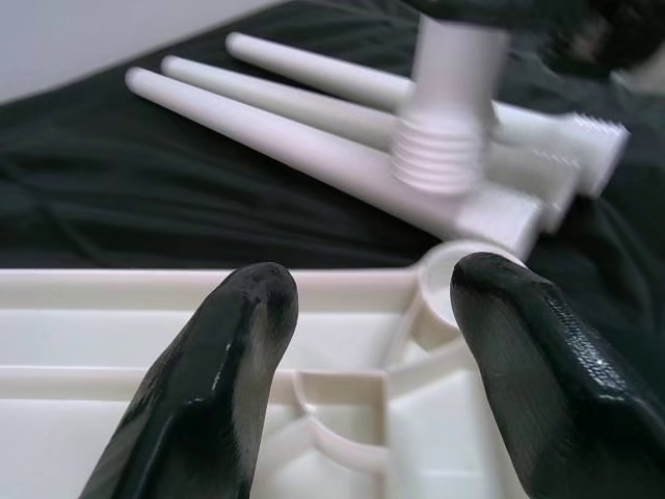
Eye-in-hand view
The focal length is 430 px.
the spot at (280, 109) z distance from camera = 31cm
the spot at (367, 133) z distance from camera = 28cm
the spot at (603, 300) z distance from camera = 22cm
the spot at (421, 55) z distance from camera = 20cm
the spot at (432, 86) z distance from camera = 21cm
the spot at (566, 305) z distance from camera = 7cm
